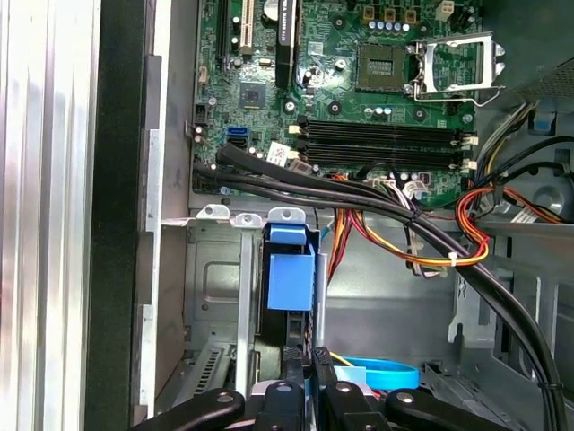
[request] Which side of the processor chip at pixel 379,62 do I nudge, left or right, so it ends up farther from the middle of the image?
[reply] Left.
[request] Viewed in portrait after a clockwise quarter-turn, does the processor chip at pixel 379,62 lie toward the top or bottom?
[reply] Bottom.
